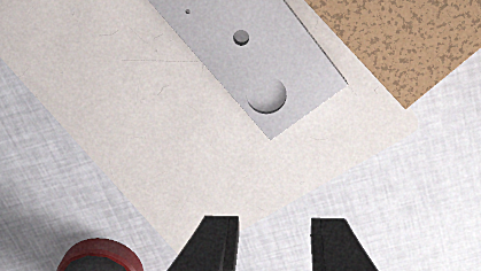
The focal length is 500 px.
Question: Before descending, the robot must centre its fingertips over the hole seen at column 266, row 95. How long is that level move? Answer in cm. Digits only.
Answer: 8.0

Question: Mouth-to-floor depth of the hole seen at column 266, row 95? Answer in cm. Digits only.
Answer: 0.6

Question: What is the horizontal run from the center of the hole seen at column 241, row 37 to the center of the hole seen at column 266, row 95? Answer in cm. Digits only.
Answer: 5.8

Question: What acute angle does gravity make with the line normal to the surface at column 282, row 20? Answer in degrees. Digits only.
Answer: 0

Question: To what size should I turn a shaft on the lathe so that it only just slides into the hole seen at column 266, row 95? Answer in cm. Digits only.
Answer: 3.7

